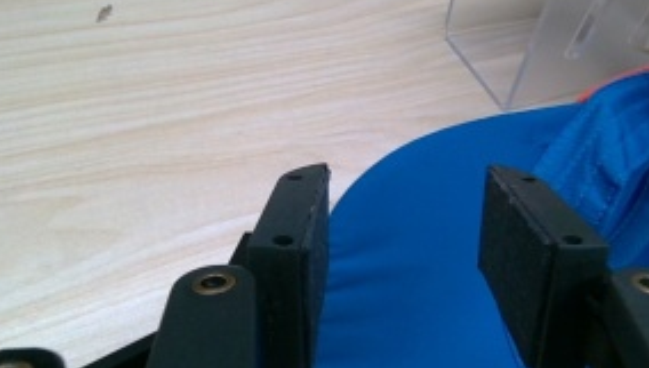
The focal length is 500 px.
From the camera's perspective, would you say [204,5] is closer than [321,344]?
No

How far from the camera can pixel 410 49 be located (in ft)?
0.885

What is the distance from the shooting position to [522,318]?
83 mm

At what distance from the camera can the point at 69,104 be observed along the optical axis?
0.768ft

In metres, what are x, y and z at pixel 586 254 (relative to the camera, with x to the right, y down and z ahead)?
(0.040, 0.011, 0.072)

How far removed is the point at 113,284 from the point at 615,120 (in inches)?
7.46

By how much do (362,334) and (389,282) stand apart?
1.9 cm

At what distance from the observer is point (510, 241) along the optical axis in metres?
0.089

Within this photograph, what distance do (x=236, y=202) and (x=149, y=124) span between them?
59mm

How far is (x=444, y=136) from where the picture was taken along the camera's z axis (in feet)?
0.539

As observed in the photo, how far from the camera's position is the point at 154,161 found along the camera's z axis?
0.703 ft

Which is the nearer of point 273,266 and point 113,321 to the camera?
point 273,266

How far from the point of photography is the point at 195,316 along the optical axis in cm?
6.8

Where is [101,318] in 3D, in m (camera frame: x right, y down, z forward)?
(-0.073, 0.045, 0.170)

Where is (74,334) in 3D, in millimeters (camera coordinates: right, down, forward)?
(-80, 49, 167)

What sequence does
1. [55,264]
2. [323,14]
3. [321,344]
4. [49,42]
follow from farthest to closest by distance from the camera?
[323,14], [49,42], [55,264], [321,344]

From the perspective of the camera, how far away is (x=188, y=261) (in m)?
0.185

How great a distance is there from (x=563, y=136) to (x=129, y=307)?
0.163 meters

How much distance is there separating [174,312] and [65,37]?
0.240 metres

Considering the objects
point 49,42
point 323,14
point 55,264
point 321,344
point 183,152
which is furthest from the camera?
point 323,14

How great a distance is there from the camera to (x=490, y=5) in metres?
0.271

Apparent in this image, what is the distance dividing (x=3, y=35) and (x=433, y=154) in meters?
0.225

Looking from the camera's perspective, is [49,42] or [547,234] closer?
[547,234]
